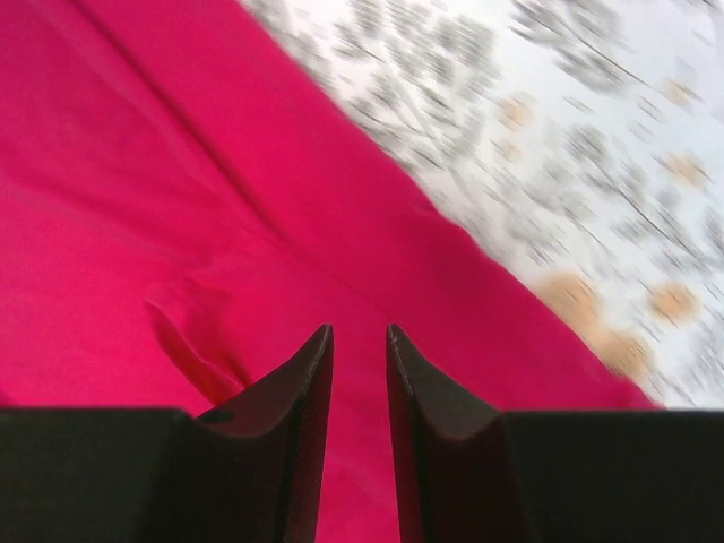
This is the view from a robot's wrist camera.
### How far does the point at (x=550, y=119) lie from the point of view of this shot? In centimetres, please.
22.7 centimetres

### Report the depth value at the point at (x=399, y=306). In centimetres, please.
24.7 centimetres

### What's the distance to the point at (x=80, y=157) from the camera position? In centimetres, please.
27.0 centimetres

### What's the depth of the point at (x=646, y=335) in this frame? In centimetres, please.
23.4 centimetres

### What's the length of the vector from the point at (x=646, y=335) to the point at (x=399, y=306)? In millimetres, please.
132 millimetres

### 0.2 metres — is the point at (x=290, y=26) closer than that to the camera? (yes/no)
no

